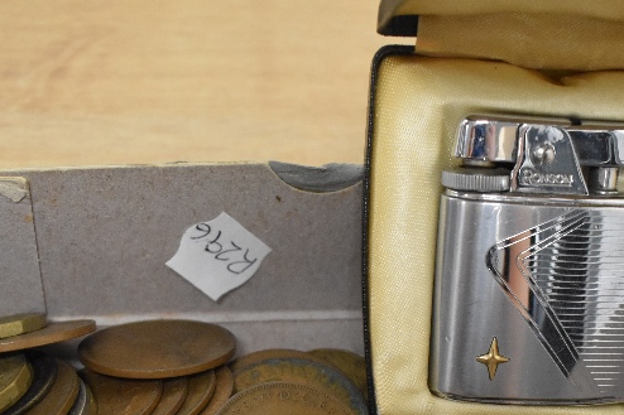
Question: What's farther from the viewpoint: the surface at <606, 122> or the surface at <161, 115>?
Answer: The surface at <161, 115>.

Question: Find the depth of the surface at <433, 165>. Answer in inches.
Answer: About 11.3 in.

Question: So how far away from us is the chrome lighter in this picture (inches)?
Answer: About 11.1 in.

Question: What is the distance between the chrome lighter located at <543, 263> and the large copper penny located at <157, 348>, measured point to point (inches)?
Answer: About 3.1 in.

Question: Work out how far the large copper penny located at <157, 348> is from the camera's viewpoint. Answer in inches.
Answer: About 11.9 in.

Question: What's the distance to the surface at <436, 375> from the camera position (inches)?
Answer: About 11.6 in.

